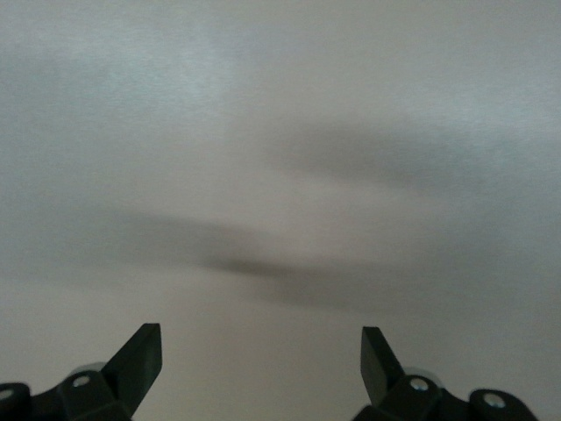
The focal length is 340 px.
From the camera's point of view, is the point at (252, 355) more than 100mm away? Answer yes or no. Yes
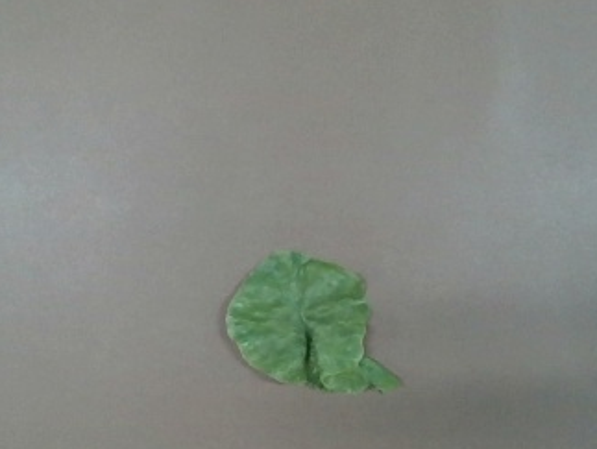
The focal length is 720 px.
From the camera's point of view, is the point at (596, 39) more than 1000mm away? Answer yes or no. No
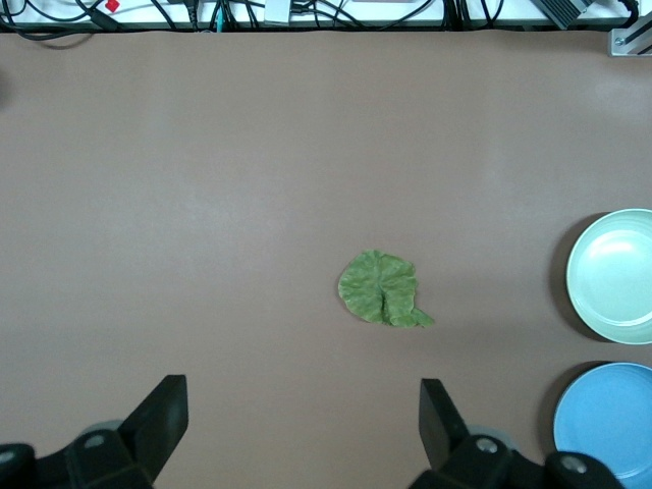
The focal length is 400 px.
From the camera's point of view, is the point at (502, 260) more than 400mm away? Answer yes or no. Yes
